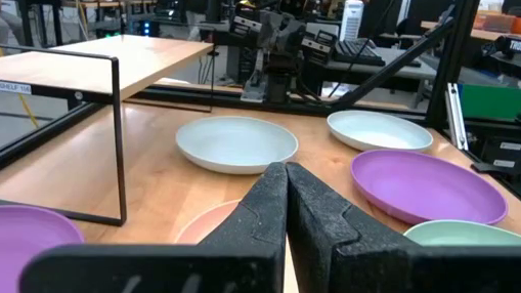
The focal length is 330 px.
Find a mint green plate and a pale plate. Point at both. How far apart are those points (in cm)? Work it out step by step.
Mint green plate: at (446, 232), depth ≈ 35.5 cm
Pale plate: at (368, 130), depth ≈ 68.9 cm
Offset across the image ≈ 10.8 cm
Depth offset = 68.9 − 35.5 = 33.4 cm
Straight-line distance = √(offset across the image² + depth offset²) = √(10.8² + 33.4²) = 35.1 cm
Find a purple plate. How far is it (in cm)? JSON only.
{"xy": [419, 186], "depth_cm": 47.9}
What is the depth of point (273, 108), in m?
0.756
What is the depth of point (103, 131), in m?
0.592
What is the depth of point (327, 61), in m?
0.584
